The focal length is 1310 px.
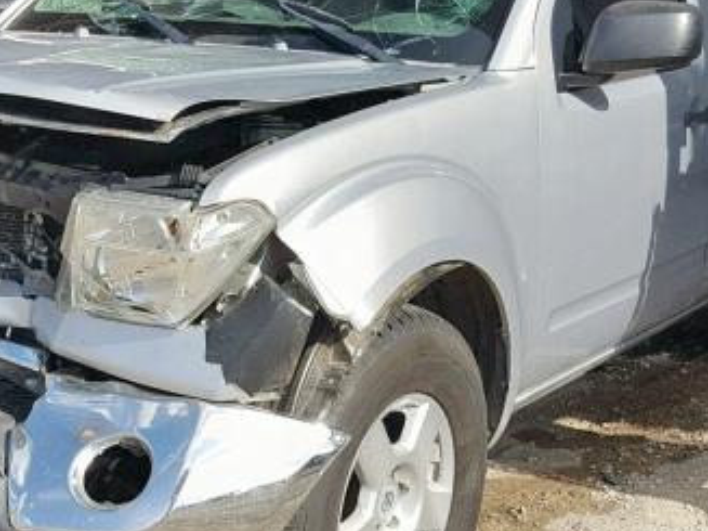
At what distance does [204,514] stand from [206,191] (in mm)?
564

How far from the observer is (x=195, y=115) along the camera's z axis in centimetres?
242

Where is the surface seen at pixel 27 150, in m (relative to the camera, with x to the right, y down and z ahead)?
(-0.66, -0.23, 2.59)

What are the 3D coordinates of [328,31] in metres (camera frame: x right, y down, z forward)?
(-0.07, -0.60, 3.36)

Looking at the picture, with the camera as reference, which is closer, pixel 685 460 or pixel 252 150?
pixel 252 150

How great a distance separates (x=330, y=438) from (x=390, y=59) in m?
1.23

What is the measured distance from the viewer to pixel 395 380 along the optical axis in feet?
8.61

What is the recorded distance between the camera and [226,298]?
2.34 metres

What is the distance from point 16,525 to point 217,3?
180cm

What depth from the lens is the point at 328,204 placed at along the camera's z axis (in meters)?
2.48

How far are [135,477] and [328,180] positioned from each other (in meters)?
0.67

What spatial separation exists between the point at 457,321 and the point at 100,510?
1.19 meters

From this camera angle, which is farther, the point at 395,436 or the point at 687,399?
the point at 687,399

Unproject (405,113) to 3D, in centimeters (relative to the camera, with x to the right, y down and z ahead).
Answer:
(11, -32, 277)

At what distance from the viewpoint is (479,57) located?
127 inches

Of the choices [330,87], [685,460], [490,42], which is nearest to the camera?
[330,87]

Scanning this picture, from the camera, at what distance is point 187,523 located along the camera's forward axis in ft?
7.29

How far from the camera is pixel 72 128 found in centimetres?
243

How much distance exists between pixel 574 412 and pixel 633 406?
260mm

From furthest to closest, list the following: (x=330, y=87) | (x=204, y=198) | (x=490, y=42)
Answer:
(x=490, y=42)
(x=330, y=87)
(x=204, y=198)

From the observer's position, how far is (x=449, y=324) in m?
2.97

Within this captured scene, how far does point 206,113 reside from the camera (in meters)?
2.43

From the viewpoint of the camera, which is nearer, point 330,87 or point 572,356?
point 330,87
